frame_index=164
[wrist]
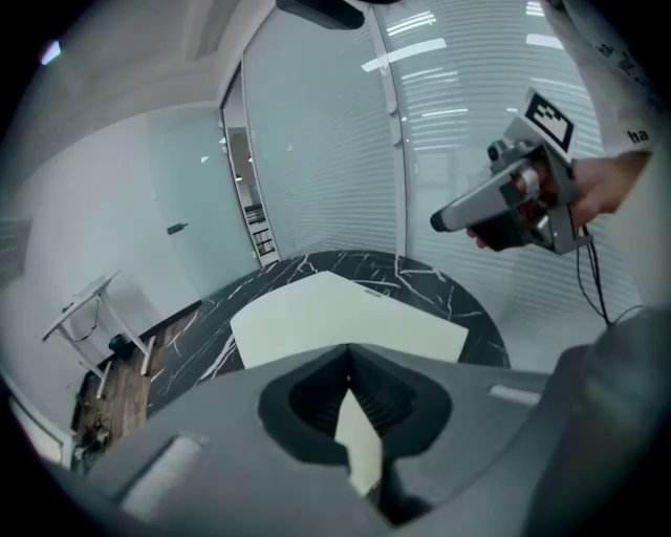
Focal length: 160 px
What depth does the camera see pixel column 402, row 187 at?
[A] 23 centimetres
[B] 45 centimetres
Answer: [B] 45 centimetres
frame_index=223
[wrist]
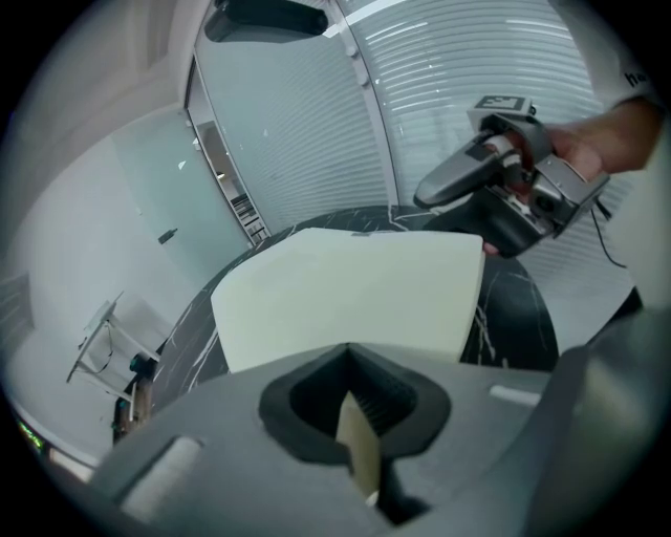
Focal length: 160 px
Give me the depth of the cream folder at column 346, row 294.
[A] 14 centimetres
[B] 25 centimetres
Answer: [A] 14 centimetres
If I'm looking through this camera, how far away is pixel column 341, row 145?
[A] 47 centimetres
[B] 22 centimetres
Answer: [A] 47 centimetres
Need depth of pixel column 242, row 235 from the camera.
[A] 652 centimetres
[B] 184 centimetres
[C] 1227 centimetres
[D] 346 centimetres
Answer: [B] 184 centimetres
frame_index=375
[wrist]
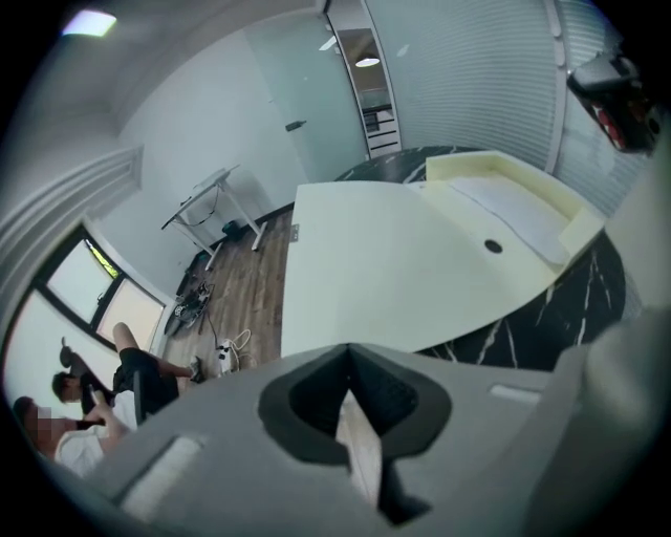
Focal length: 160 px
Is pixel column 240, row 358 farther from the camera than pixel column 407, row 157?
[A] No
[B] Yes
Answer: [B] Yes
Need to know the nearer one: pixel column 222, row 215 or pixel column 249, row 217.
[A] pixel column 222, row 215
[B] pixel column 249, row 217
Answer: [B] pixel column 249, row 217
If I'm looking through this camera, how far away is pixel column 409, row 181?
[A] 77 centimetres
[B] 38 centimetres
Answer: [B] 38 centimetres
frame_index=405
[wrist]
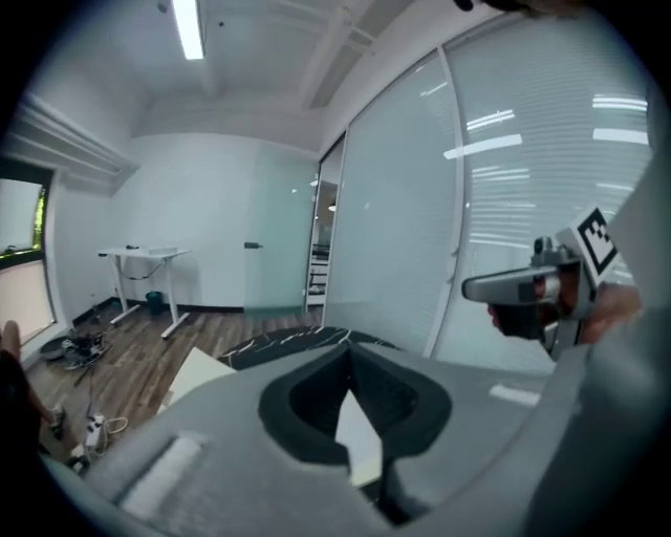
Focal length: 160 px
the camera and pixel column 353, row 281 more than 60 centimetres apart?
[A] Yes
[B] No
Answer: [A] Yes
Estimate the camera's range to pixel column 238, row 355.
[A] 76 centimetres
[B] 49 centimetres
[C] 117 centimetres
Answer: [B] 49 centimetres
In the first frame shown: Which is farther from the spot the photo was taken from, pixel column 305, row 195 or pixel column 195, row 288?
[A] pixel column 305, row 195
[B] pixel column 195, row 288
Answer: [B] pixel column 195, row 288
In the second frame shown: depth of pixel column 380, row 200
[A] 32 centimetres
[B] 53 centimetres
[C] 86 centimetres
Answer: [B] 53 centimetres
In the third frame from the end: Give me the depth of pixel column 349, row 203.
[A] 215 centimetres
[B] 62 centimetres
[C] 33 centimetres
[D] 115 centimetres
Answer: [B] 62 centimetres
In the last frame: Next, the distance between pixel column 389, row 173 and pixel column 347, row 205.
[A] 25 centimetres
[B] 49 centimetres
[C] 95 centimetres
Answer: [B] 49 centimetres
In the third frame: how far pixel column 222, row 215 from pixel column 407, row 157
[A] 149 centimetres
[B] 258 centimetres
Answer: [B] 258 centimetres
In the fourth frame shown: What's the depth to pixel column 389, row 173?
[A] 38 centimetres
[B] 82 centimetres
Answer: [B] 82 centimetres
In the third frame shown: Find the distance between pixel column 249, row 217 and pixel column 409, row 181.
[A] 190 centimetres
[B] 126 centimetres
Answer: [A] 190 centimetres
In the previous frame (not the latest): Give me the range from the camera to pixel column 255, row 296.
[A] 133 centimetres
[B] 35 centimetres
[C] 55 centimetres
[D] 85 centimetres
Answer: [A] 133 centimetres
